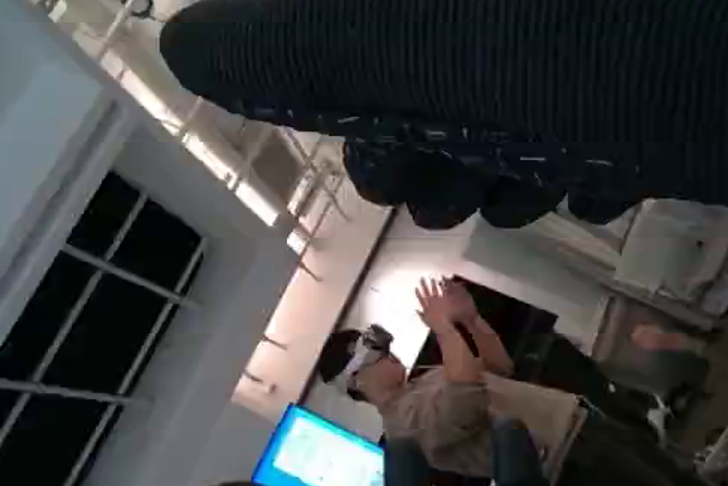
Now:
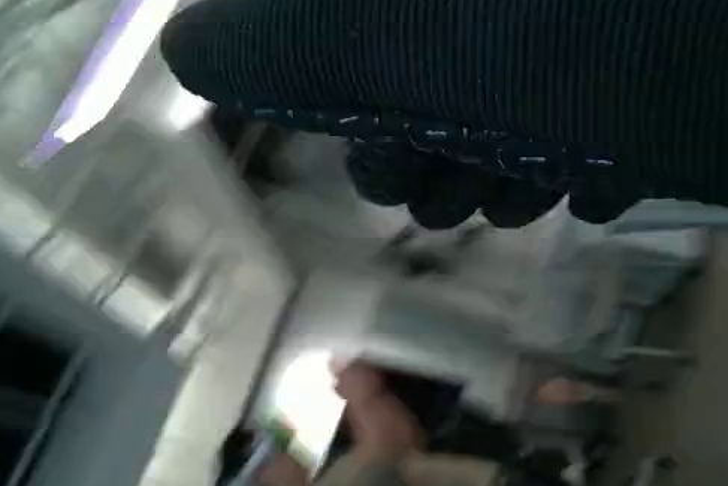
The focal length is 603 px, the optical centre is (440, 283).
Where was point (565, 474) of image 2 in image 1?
[650, 416]
